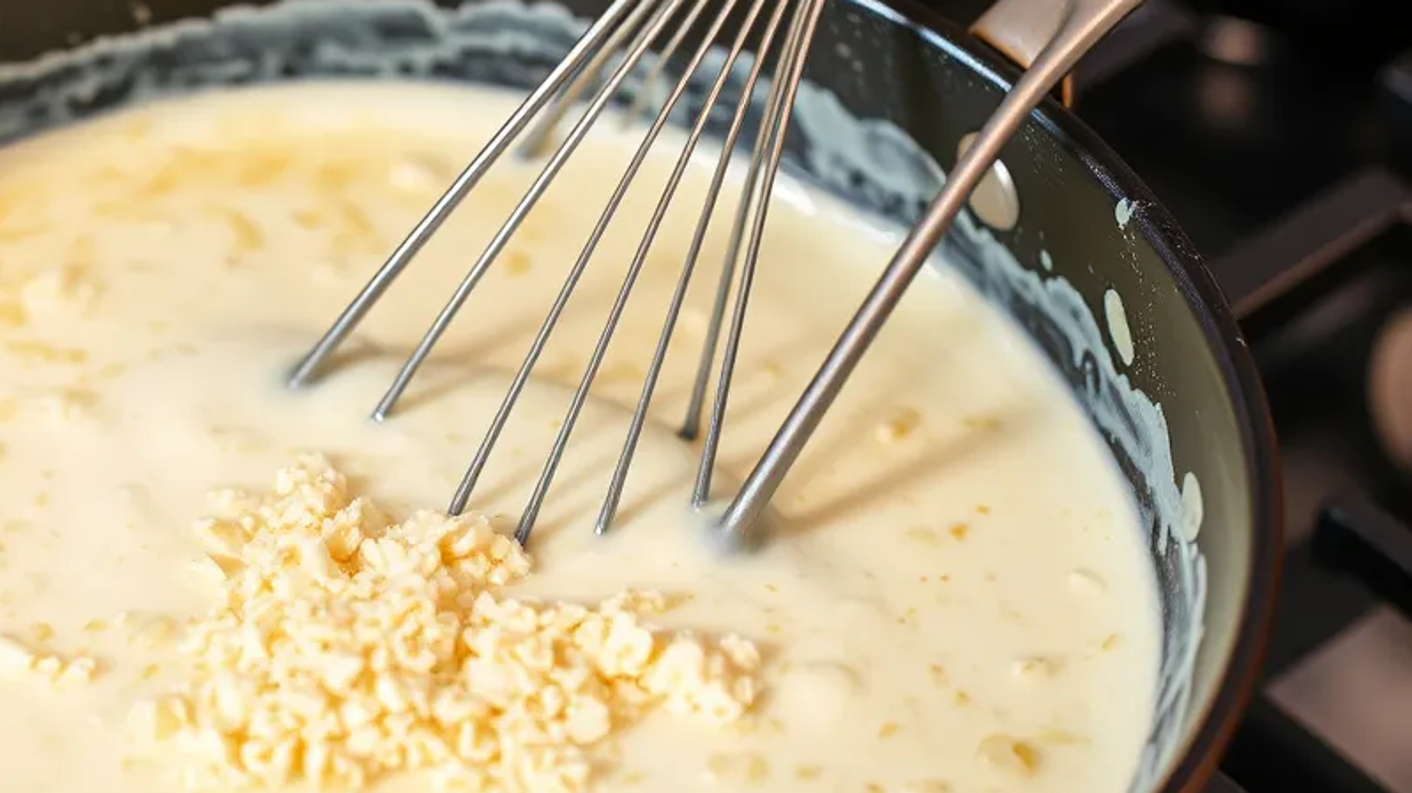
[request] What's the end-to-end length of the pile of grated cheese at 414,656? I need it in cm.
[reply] 9.5 cm
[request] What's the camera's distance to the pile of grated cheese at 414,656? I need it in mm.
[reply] 586 mm
